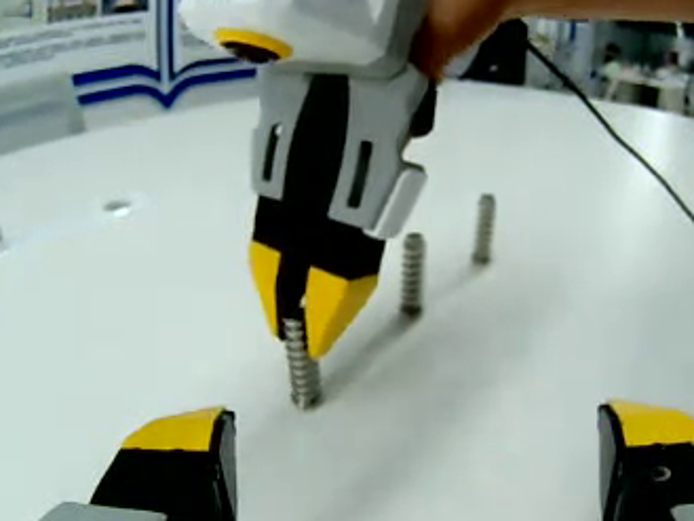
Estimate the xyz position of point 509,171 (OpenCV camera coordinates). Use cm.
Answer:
(22.5, -12.1, 58.2)

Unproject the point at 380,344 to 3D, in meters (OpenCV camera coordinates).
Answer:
(0.020, 0.053, 0.275)

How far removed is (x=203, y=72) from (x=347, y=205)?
7.977ft

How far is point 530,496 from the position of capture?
17.0 centimetres

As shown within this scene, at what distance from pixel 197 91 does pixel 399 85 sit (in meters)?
2.433

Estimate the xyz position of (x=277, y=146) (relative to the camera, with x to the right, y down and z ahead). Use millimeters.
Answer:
(-31, -49, 191)

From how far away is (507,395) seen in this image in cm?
22.9

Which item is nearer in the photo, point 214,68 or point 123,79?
point 123,79

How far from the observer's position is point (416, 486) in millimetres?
184

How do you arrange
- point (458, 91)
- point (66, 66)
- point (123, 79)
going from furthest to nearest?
point (123, 79), point (66, 66), point (458, 91)

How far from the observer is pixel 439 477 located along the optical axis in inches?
7.37

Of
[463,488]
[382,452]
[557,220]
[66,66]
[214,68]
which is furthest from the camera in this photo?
[214,68]

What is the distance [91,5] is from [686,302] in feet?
7.735

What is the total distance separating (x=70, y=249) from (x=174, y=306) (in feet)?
0.568

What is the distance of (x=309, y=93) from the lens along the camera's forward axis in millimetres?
179

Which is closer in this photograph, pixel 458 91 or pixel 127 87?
pixel 458 91

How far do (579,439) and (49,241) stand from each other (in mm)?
491

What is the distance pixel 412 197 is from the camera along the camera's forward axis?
170 mm

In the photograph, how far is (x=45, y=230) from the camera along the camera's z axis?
0.422 m

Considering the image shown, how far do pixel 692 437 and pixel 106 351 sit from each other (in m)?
0.304

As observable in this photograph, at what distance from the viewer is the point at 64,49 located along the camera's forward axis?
5.322 ft

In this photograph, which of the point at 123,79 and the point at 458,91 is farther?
the point at 123,79

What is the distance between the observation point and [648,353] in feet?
0.791
